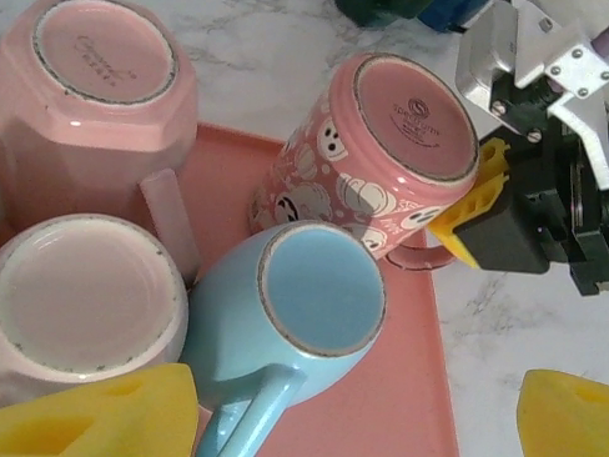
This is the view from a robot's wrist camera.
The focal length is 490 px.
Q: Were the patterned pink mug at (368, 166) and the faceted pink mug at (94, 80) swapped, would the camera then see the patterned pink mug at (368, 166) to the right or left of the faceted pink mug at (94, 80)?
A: Left.
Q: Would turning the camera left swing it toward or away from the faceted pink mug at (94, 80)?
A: Toward.
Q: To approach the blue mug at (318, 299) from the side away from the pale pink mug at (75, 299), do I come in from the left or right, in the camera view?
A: Right.
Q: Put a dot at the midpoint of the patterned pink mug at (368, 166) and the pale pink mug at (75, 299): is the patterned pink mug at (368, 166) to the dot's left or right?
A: Right.
